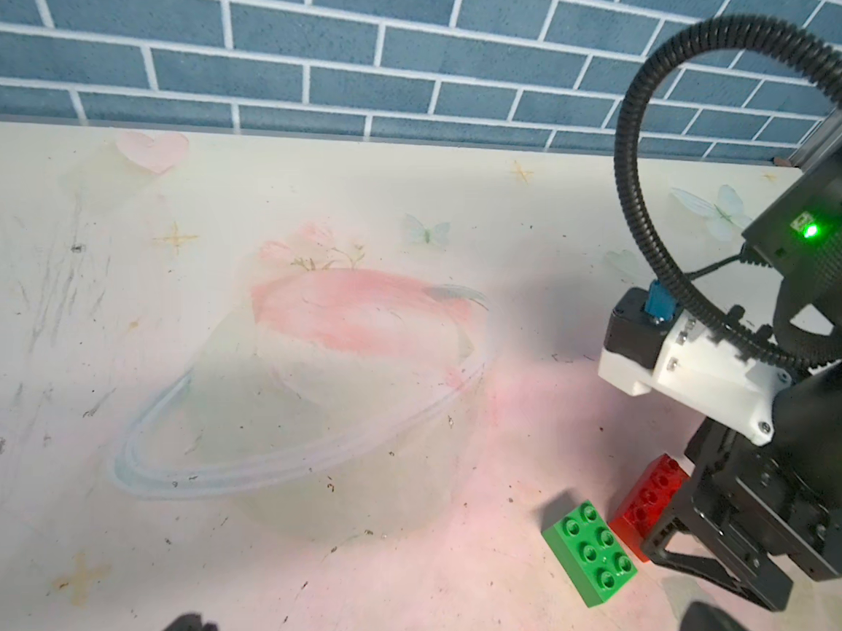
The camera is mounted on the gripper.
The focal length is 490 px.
How far in front of the tool tip does the green brick seen at (590, 554) sit along the gripper's axis, ignoring sideways offset?
=> 5.6 inches
How far do I need to slide sideways to line up with the green brick seen at (590, 554)?
=> 3.3 inches right
